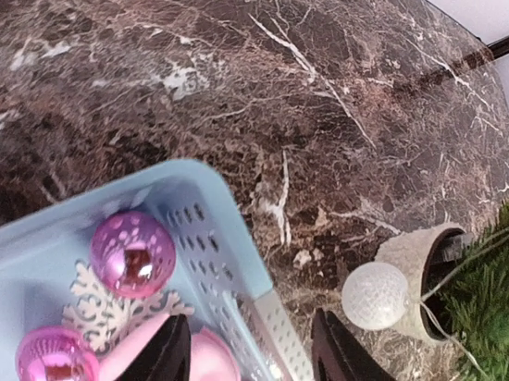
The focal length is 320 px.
[INFO] the basket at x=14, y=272 sideways distance from gripper: left 13.9 centimeters
[INFO] distance from camera to the basket: 14.6 centimeters
